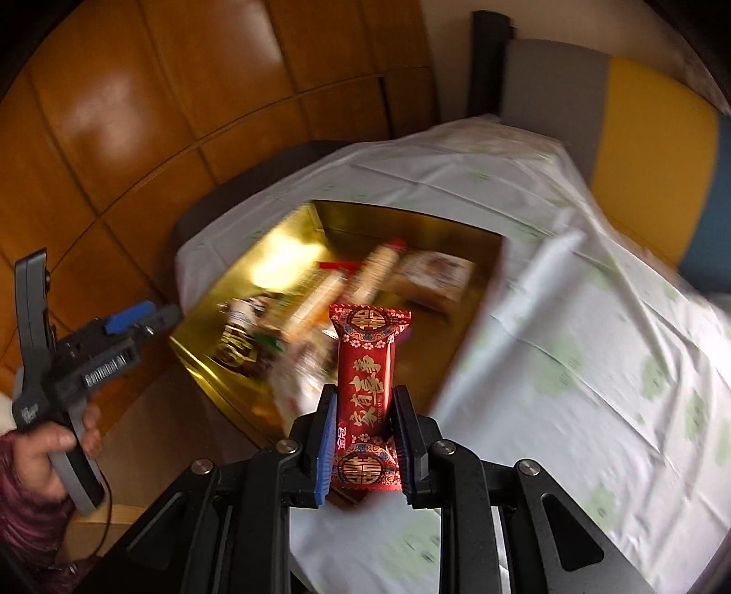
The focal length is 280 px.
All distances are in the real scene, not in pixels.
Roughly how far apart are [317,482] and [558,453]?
7.84 inches

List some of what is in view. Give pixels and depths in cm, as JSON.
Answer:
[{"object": "red snack packet", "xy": [368, 389], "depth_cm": 10.9}]

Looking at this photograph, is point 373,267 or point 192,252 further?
point 192,252

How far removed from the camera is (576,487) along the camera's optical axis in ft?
0.463

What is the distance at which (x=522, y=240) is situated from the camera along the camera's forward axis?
0.985 ft

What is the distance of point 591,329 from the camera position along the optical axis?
213mm

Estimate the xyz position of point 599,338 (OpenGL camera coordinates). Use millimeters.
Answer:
(233, -18, -205)

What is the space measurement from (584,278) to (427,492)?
31.3 centimetres

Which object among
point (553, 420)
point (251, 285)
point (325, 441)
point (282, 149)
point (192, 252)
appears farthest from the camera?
point (282, 149)

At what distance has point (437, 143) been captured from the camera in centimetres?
55.3

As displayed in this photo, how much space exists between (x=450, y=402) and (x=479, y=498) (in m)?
0.165

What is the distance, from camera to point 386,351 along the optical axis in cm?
11.4

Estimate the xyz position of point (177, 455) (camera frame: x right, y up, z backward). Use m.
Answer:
(-0.674, -0.492, -0.769)

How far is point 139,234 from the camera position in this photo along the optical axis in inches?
24.96

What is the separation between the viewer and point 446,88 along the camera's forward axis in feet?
3.222

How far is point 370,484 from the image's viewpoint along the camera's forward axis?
99 millimetres

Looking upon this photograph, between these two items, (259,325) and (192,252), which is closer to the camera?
(259,325)

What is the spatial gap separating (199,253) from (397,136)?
40.52 inches
